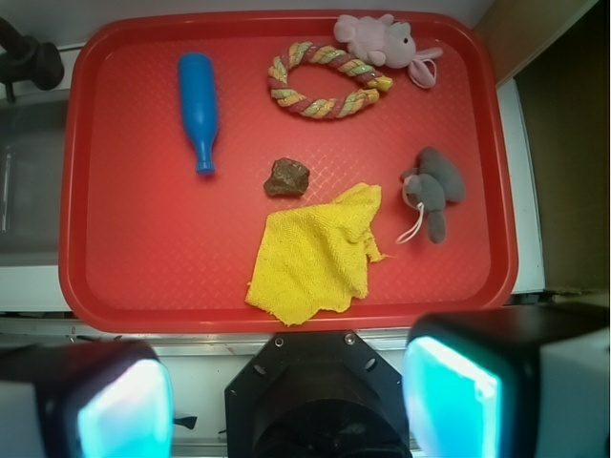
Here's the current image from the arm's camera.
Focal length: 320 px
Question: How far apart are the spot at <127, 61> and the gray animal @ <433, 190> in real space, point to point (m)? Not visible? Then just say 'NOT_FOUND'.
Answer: It's about 0.324 m.

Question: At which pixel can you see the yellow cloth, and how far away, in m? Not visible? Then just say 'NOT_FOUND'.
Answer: <319, 253>, 0.277 m

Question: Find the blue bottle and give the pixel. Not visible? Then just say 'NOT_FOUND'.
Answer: <199, 111>

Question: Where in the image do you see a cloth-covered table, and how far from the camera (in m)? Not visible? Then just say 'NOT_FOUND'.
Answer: NOT_FOUND

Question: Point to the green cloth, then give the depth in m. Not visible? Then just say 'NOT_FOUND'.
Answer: NOT_FOUND

